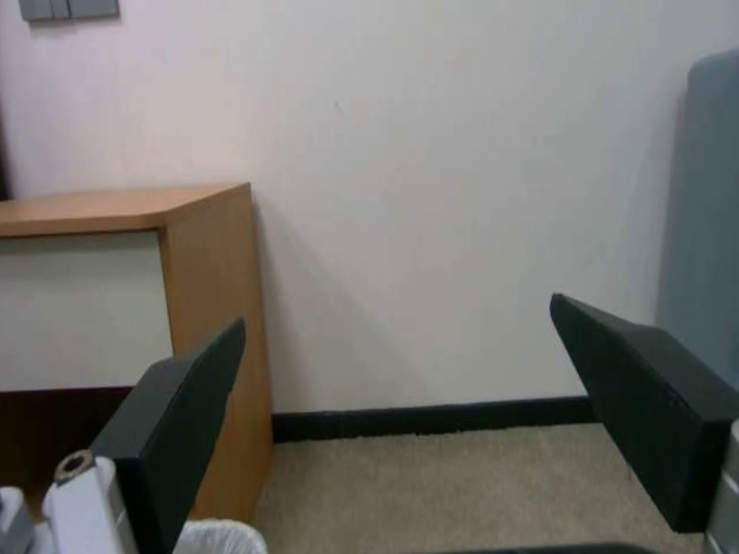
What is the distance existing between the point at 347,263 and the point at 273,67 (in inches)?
12.30

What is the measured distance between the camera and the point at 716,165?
622 mm

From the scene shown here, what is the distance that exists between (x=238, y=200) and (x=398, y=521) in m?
0.507

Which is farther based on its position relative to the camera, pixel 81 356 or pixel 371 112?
pixel 371 112

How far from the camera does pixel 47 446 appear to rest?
684 millimetres

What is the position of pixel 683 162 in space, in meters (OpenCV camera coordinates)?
(0.587, -0.161, 0.698)

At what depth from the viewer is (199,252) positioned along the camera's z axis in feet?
1.663

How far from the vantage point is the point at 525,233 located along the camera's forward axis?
0.763 metres

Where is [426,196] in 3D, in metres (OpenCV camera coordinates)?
(0.114, -0.120, 0.749)

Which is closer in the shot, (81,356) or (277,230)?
(81,356)

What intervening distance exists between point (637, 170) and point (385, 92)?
0.508 m

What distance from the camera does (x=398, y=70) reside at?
27.76 inches

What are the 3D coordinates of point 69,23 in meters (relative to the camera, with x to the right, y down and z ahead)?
(-0.548, -0.347, 0.686)

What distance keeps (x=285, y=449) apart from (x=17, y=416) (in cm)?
46.6

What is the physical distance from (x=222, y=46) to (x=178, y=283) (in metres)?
0.410

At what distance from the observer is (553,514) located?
65.0 cm

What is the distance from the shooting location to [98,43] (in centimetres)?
69.3

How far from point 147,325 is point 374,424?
0.520 metres

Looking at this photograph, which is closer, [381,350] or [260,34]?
[260,34]

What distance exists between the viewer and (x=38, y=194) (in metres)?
0.745

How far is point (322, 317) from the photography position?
797 mm
